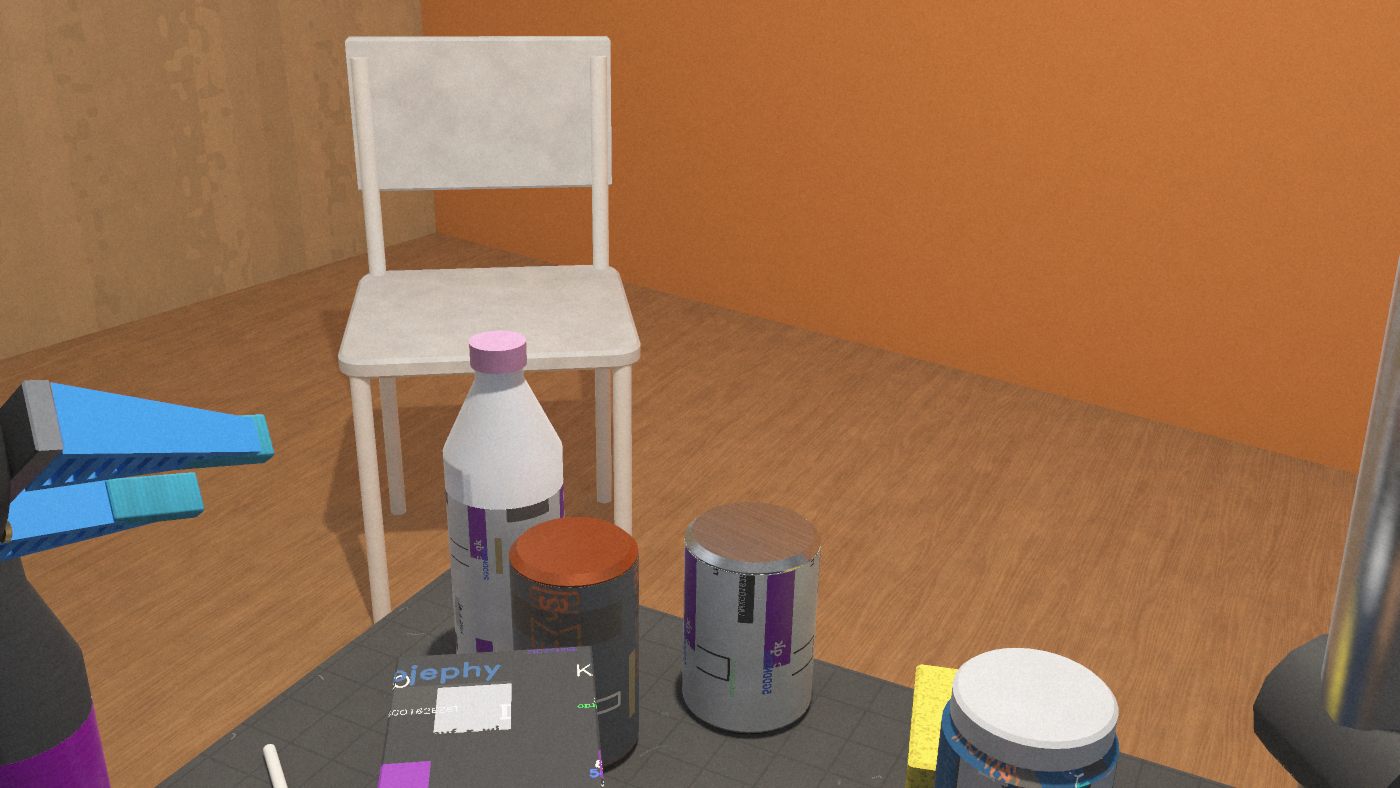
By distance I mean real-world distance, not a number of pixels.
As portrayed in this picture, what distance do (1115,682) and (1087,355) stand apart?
42.68 inches

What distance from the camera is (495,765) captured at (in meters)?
0.384

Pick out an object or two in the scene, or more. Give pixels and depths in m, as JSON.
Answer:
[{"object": "jar", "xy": [1027, 724], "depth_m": 0.510}]

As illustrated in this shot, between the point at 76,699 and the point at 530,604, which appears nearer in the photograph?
the point at 76,699

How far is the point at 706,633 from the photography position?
0.685 meters

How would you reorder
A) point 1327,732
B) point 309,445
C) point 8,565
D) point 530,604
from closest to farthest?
point 8,565
point 1327,732
point 530,604
point 309,445

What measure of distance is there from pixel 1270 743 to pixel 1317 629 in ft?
5.513

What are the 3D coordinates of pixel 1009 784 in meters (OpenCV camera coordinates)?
(0.123, 0.155, 0.508)

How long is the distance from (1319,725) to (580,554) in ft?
1.121

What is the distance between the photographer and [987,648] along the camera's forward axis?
1990 millimetres

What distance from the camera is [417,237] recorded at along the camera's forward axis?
394.8 cm

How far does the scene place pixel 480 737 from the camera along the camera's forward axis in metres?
0.396

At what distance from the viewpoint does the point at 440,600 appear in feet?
2.701

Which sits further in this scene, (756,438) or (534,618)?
(756,438)

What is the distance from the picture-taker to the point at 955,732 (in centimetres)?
53.1

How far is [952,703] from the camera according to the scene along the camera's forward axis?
53.3 cm

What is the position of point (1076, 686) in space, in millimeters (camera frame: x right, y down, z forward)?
(157, 122, 534)

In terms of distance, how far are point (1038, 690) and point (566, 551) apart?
9.50 inches
